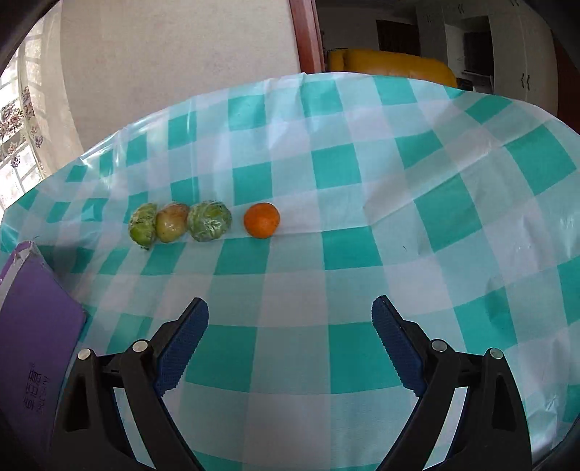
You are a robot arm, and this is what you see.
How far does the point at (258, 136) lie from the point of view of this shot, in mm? 294 millimeters.
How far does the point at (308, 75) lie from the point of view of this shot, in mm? 266 millimeters.
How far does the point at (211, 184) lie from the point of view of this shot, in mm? 306 millimeters.
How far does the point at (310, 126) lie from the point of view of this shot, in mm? 284 millimeters.
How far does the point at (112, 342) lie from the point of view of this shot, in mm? 166 millimeters.
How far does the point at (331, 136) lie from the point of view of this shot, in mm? 275 millimeters.
